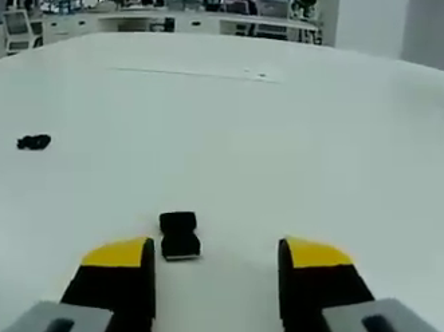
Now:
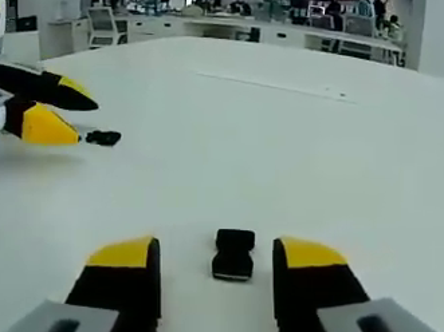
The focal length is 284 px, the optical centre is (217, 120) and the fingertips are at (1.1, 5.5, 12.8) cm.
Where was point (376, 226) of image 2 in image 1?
[317, 196]
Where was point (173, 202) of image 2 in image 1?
[114, 195]
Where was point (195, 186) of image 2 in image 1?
[132, 177]
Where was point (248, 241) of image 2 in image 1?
[190, 222]
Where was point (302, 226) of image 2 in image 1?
[249, 208]
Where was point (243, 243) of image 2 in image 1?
[186, 224]
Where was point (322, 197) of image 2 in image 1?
[259, 174]
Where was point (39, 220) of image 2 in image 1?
out of view
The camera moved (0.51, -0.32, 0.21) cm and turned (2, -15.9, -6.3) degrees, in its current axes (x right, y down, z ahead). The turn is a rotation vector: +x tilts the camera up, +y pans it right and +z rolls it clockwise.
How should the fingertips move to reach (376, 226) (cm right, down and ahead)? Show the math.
In image 1: (317, 196)
Lens distortion: too large to triangulate
Depth by eye ≈ 15.3 cm
Right of the camera ≈ 10.2 cm
Down from the camera ≈ 6.9 cm
Offset = (right, down, depth) - fingertips = (10.2, 6.9, 15.3) - (1.1, 5.5, 12.8) = (9.1, 1.4, 2.5) cm
Between the fingers? no
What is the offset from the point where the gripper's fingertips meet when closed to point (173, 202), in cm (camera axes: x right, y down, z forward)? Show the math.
In image 1: (114, 195)
Lens distortion: too large to triangulate
Depth by eye ≈ 17.7 cm
Right of the camera ≈ -2.9 cm
Down from the camera ≈ 5.4 cm
Offset = (right, down, depth) - fingertips = (-2.9, 5.4, 17.7) - (1.1, 5.5, 12.8) = (-4.0, -0.1, 4.9) cm
Between the fingers? no
